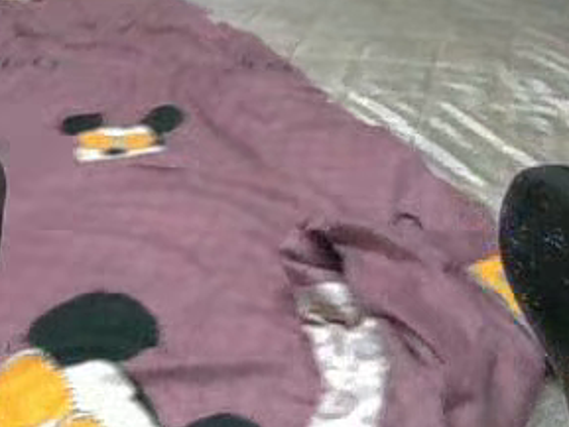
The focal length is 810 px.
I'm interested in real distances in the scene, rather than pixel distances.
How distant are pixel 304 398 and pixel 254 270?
0.488 feet

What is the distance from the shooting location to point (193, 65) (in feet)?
3.226

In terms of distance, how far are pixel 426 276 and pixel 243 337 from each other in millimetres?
140

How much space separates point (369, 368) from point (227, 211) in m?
0.267

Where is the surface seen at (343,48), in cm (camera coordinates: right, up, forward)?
(7.9, 22.5, 107.9)

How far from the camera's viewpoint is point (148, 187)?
0.767 meters

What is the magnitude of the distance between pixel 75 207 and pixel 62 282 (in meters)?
0.107

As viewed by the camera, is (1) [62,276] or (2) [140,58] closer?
(1) [62,276]

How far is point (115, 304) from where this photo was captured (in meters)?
0.633

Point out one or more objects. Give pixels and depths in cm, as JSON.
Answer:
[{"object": "blanket", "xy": [158, 215], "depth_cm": 73.0}]

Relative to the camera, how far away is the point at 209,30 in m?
1.068

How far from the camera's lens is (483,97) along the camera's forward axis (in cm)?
96.9

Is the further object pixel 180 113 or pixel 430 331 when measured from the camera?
pixel 180 113

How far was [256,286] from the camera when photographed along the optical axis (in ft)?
2.124

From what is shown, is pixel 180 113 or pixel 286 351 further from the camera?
pixel 180 113

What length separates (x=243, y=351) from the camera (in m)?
0.587

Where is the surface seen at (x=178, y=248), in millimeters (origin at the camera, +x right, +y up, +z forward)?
(-92, -30, 689)

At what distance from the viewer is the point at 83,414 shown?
1.757ft
